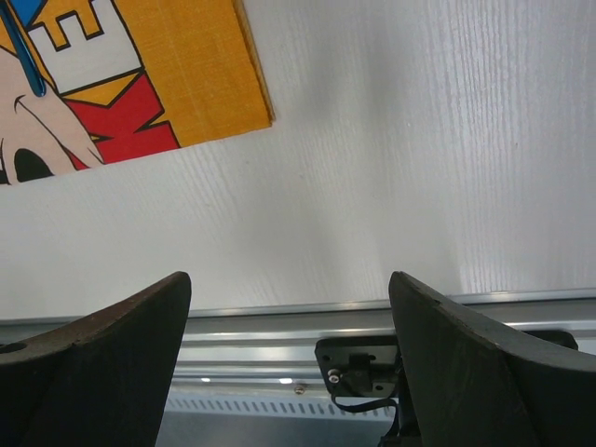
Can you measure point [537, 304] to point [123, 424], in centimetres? 27.9 centimetres
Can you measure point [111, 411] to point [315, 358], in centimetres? 27.2 centimetres
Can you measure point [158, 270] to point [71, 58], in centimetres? 17.3 centimetres
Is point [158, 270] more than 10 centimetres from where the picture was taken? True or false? True
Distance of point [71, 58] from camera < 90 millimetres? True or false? False
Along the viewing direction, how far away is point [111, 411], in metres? 0.085 metres
